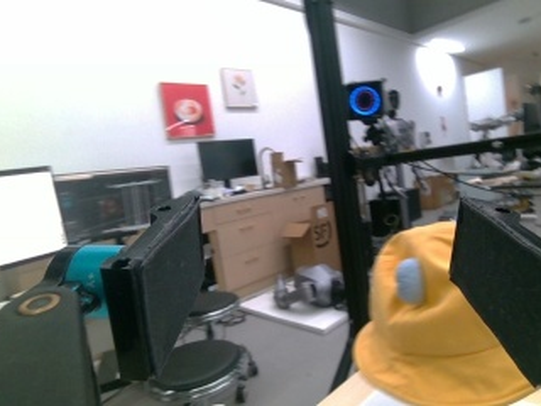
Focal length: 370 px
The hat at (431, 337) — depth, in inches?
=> about 12.2 inches
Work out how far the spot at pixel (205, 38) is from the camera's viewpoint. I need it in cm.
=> about 369.5 centimetres
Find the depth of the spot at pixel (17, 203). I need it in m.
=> about 1.467 metres
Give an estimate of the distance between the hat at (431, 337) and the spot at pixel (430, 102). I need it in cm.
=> about 655.9 centimetres
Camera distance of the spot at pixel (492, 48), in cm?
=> about 591.1 centimetres
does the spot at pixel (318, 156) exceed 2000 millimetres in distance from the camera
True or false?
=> true
